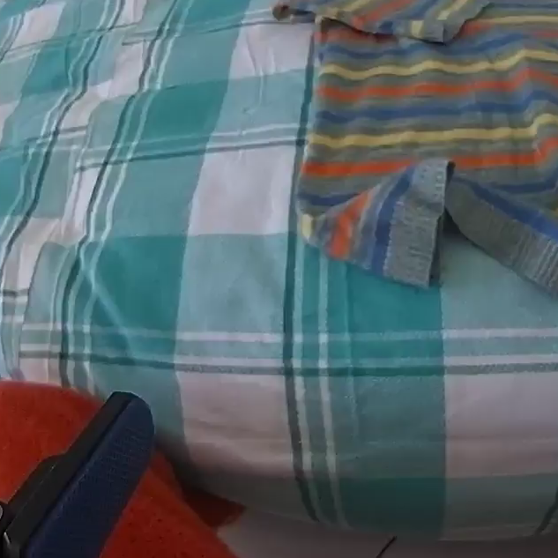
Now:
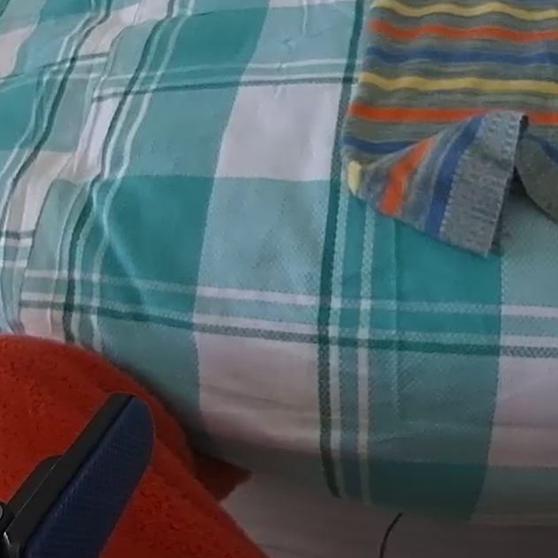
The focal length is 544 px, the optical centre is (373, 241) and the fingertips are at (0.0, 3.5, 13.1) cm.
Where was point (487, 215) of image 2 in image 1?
[422, 252]
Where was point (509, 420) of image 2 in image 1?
[460, 433]
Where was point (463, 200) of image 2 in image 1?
[401, 241]
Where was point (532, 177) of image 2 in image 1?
[464, 215]
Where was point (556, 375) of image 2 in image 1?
[497, 389]
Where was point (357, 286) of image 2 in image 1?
[315, 323]
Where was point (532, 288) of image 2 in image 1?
[470, 313]
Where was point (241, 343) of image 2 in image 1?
[217, 379]
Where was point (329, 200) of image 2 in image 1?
[287, 249]
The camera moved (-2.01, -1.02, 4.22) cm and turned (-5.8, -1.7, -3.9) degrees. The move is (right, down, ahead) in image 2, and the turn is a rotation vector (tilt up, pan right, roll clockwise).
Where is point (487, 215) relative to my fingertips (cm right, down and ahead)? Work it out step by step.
Same point in image 1: (422, 252)
Lens distortion: small
With the camera's turn undone = (422, 252) rotated by (5.8, 1.7, 3.9) degrees = (439, 201)
Shift in x = 439 - 487 = -48 px
Pixels from centre = 439 - 373 = 66 px
Depth = (focal length * move right - pixels from centre * move ahead) / shift = (544 * (-2.01) - 66 * 4.22) / (-48) = (-1093.44 - 278.52) / (-48) = -1371.96 / (-48) = 28.6 cm
Right of the camera = (x - centre x) * depth / focal length = (487 - 373) * 28.6 / 544 = 6.0 cm
Down from the camera = (y - centre y) * depth / focal length = (215 - 241) * 28.6 / 544 = -1.4 cm
From the fingertips = (right, down, depth) - fingertips = (6.0, -1.4, 28.6) - (0.0, 3.5, 13.1) = (6.0, -4.9, 15.5) cm
Would closing now pinch that exact spot? no
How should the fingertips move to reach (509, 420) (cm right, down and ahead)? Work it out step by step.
Same point in image 1: (460, 433)
Lens distortion: too large to triangulate
Depth by eye ~ 28.9 cm
Right of the camera ~ 7.7 cm
Down from the camera ~ 10.1 cm
From the fingertips = (right, down, depth) - fingertips = (7.7, 10.1, 28.9) - (0.0, 3.5, 13.1) = (7.7, 6.6, 15.8) cm
Would closing now pinch that exact spot? no
